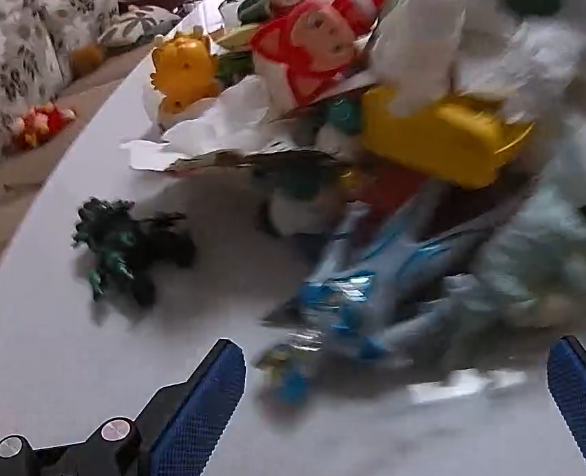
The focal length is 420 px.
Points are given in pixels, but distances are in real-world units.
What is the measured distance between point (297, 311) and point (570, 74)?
7.03 inches

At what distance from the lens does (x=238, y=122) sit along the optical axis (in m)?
0.248

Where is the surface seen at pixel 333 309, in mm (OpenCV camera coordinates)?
(16, 28, 167)

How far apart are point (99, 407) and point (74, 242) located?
133mm

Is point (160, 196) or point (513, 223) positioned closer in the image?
point (513, 223)

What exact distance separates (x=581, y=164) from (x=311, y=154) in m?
0.127

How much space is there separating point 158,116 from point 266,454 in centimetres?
26.5

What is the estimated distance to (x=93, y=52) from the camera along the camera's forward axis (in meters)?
1.771

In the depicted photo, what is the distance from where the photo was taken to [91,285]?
0.233 metres

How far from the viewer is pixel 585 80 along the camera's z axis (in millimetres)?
170

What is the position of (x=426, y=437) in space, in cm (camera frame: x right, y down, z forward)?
(4.9, 7.9, 14.9)

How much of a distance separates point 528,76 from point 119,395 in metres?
0.247

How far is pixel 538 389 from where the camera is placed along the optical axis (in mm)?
151

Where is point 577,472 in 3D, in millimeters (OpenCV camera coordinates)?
(105, 95, 120)

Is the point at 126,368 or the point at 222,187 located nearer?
the point at 126,368

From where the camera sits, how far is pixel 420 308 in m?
0.164

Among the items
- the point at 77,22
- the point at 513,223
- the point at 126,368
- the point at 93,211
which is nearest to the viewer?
the point at 513,223

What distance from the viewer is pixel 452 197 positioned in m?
0.190

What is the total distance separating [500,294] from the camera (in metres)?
0.154

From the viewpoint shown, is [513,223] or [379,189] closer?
[513,223]

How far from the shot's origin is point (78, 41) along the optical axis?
5.709 ft

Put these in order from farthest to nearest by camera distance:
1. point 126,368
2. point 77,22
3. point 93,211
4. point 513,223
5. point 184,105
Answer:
point 77,22 > point 184,105 > point 93,211 > point 126,368 > point 513,223

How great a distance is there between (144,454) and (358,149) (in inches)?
6.69
